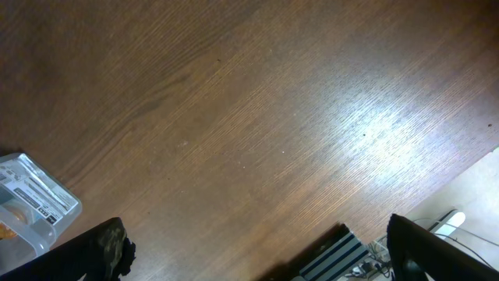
Measured along the approach axis, the fingertips are short of the container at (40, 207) by 158 mm.
In the pointing direction, the distance still to close between the jaws and the ribbed black strip at (317, 262) is 208 mm.
Laterally, the container lies away from the gripper tips by 240 mm to the left.
To grasp the ribbed black strip at (317, 262), the jaws have to slide right.
Going by the hand-eye camera, the hand must shift toward the ribbed black strip at (317, 262) down.
